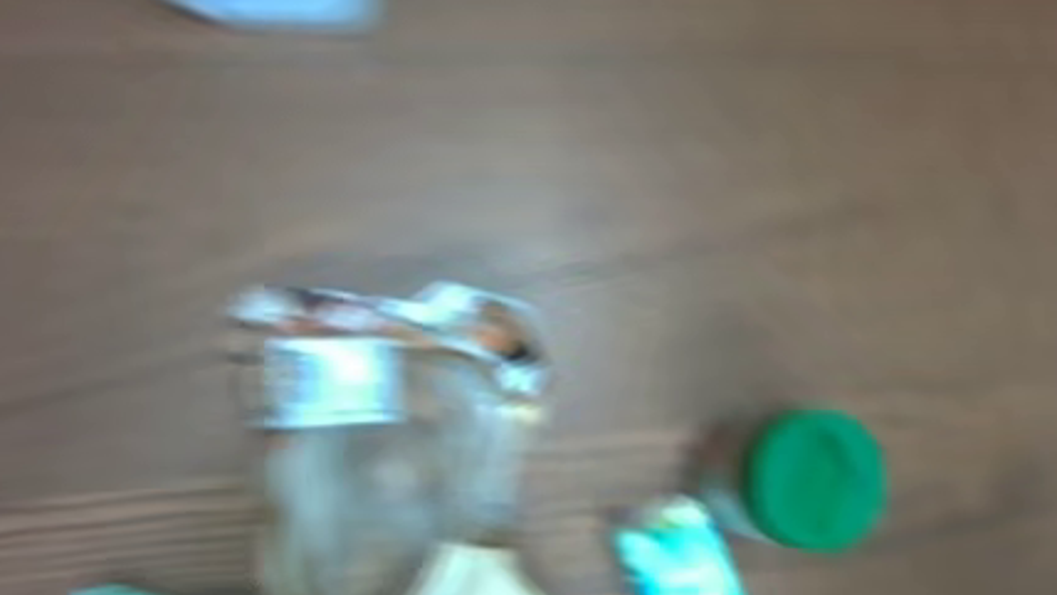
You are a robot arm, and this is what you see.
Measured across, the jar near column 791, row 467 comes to 6.1 centimetres.
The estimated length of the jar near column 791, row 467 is 9.6 centimetres.
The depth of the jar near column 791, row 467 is 36.4 centimetres.
